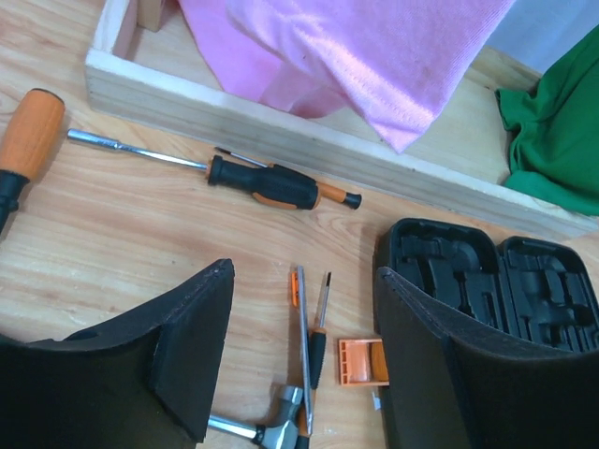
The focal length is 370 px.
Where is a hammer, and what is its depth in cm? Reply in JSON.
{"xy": [277, 435], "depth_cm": 24.6}
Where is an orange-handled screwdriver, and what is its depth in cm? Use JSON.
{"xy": [34, 125], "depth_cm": 24.3}
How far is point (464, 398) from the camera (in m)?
0.06
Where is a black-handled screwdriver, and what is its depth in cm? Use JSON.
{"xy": [277, 186], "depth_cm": 30.0}
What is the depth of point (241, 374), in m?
0.27
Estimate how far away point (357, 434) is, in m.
0.29
